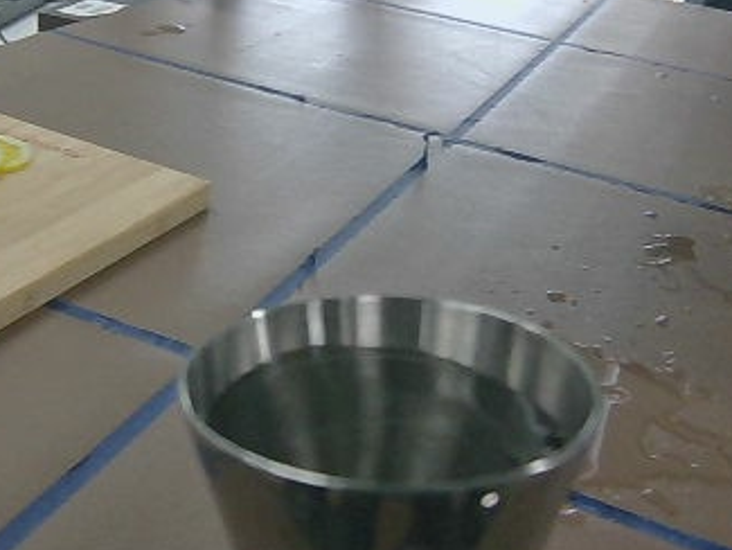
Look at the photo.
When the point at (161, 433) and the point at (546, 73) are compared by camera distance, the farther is the point at (546, 73).
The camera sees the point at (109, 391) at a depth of four hundred seventy-four millimetres.
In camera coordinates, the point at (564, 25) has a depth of one thousand two hundred sixty-two millimetres.
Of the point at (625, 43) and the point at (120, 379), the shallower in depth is the point at (120, 379).
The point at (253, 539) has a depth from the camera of one hundred sixty-four millimetres.
